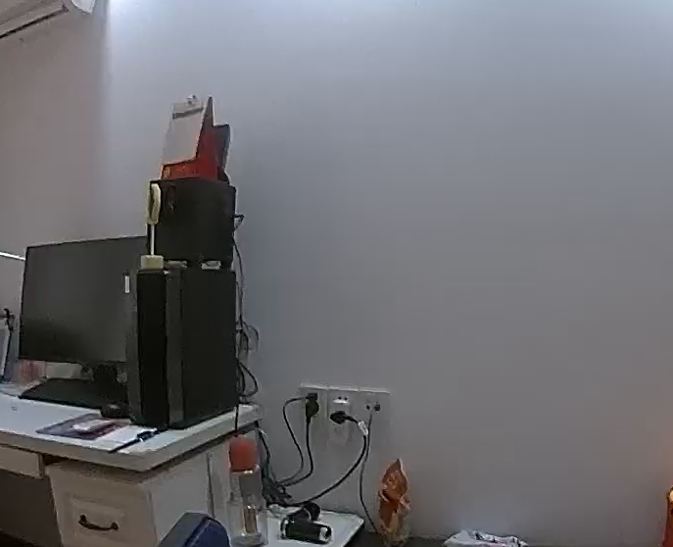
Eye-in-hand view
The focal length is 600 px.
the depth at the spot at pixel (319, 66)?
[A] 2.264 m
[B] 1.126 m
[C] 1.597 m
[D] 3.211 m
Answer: [C] 1.597 m
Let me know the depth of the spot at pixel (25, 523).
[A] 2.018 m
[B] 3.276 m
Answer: [A] 2.018 m
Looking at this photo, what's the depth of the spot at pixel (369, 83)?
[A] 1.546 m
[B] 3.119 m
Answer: [A] 1.546 m
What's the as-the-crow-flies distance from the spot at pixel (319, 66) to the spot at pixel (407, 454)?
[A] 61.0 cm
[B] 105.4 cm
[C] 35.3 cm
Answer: [B] 105.4 cm
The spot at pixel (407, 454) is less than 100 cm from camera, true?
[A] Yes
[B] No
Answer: [B] No
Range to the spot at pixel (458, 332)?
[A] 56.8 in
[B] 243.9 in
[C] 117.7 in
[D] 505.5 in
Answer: [A] 56.8 in
